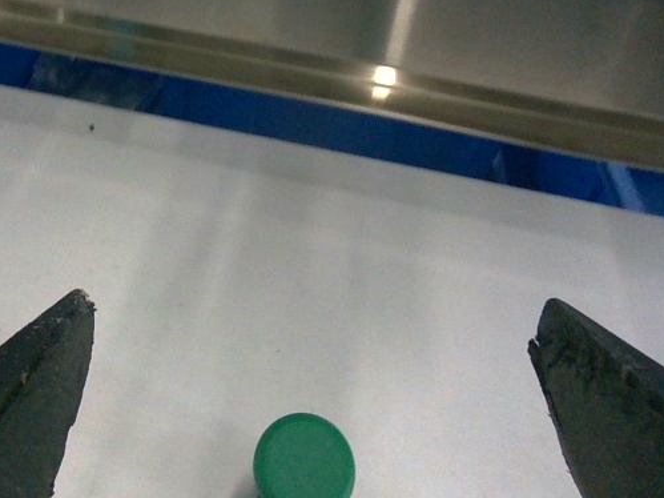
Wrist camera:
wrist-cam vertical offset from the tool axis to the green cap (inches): 4 down
